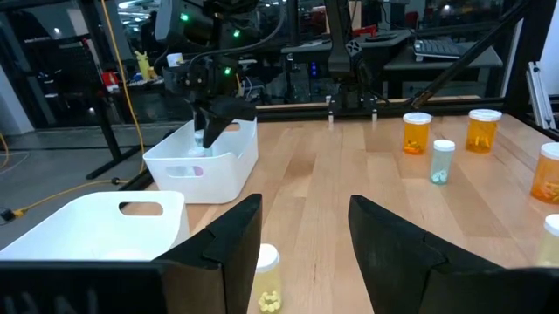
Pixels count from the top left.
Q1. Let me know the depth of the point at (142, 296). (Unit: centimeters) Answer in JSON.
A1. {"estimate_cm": 3.5}

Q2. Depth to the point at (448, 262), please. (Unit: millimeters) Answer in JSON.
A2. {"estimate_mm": 59}

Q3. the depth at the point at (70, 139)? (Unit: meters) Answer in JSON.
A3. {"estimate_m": 3.521}

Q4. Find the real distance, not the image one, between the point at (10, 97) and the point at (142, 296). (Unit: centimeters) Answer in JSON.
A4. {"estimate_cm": 487.7}

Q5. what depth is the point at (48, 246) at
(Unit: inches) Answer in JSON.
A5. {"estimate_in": 11.0}

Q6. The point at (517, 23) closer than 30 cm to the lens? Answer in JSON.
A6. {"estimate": false}

